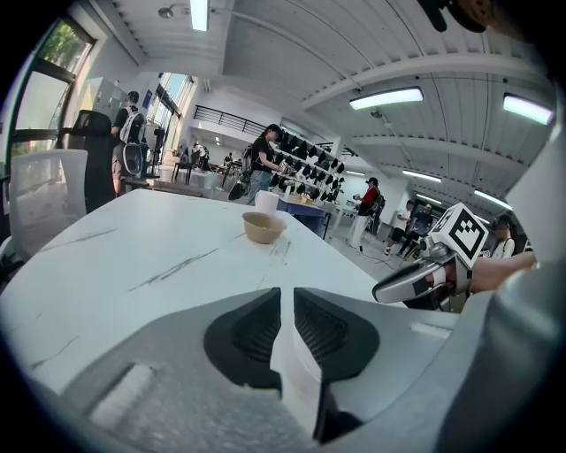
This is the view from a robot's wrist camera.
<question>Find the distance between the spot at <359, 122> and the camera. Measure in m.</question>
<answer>2.615 metres</answer>
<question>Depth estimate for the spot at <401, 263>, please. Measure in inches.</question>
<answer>113.5 inches</answer>
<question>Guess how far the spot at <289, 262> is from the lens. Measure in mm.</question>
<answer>283 millimetres</answer>
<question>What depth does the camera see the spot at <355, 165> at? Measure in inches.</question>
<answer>185.9 inches</answer>
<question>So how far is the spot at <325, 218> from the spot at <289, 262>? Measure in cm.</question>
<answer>191.3 centimetres</answer>
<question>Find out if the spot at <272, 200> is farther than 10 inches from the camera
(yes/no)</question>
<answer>yes</answer>
